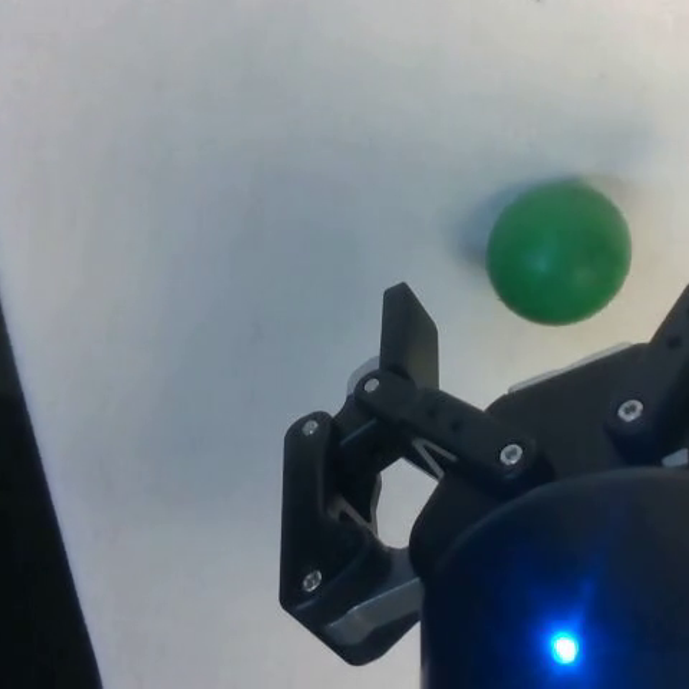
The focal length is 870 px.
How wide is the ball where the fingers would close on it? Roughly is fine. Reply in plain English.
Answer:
4 cm, roughly.
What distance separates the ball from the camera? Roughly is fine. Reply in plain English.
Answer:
About 25 cm from the camera.
